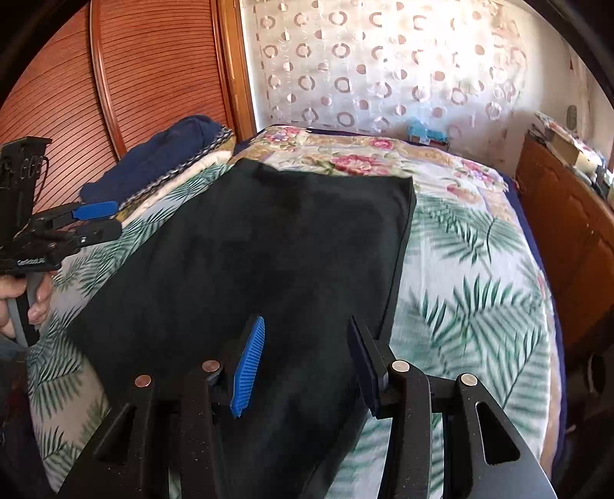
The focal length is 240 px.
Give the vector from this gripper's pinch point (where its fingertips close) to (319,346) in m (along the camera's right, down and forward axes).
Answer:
(0.009, 0.016, 0.017)

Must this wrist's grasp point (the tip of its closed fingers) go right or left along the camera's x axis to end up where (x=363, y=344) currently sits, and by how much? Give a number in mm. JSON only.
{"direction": "right", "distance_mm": 23}

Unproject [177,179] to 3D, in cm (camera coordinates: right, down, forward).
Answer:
(-21.3, -14.2, 34.6)

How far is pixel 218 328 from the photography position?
15.9cm

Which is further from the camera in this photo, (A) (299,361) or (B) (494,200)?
(B) (494,200)

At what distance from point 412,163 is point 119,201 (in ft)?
3.526

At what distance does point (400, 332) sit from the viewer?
166 millimetres

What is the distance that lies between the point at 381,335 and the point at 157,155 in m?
0.398

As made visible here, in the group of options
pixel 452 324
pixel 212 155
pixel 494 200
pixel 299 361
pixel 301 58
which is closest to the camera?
pixel 299 361

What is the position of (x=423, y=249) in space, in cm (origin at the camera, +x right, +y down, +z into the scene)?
(12.0, -1.5, 22.2)

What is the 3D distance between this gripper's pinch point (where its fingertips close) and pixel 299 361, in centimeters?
2.5

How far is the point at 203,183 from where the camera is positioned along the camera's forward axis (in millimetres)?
351

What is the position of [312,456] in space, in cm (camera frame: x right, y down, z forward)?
(0.5, 10.4, 10.0)

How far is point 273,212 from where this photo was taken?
0.246 metres

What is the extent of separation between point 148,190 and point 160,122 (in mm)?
755

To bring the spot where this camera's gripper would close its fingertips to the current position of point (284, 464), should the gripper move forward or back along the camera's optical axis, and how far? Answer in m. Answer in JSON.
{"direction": "back", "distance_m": 0.033}

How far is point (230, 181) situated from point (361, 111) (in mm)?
1766

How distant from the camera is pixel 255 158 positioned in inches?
39.52

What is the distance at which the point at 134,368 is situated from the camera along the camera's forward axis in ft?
0.444

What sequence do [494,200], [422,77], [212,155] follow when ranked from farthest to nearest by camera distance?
[422,77] → [494,200] → [212,155]

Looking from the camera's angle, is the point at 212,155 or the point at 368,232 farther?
the point at 212,155

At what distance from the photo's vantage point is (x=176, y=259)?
21.1cm

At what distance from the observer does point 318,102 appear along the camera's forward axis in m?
1.660

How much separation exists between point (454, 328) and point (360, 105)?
1922 mm

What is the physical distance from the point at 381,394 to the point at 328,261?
132 millimetres

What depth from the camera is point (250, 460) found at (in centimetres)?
9.6

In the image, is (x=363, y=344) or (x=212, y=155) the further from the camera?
(x=212, y=155)
